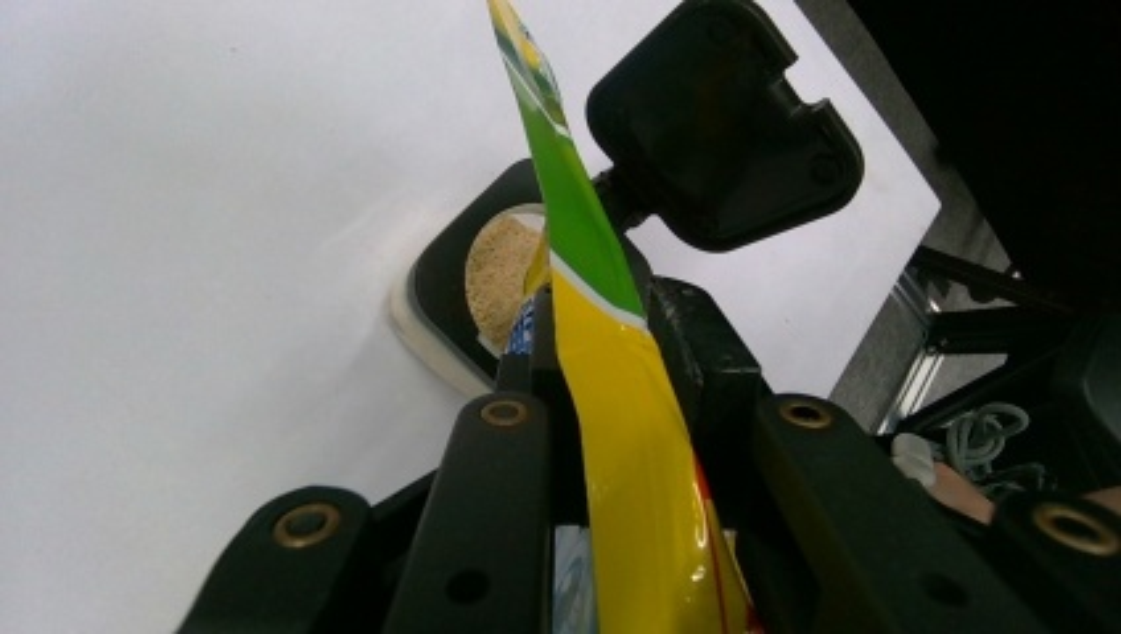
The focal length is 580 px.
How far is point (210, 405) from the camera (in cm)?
22.6
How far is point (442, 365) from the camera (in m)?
0.25
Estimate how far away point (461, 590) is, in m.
0.05
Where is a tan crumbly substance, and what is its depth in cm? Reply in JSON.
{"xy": [503, 246], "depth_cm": 19.5}
